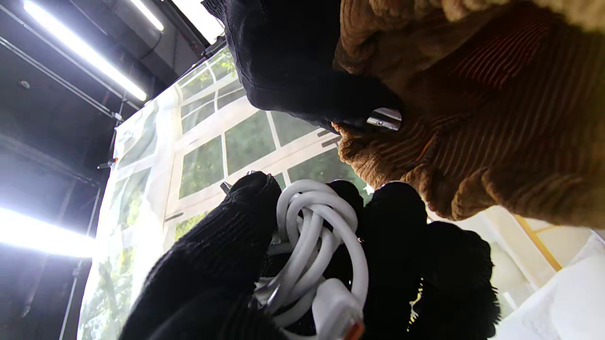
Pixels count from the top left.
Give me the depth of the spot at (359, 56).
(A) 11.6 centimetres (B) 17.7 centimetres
A
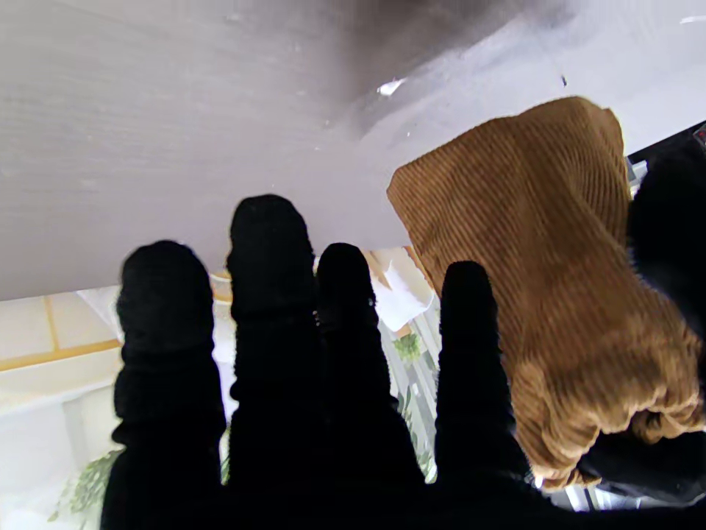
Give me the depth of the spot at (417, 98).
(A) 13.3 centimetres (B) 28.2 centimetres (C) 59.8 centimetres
B
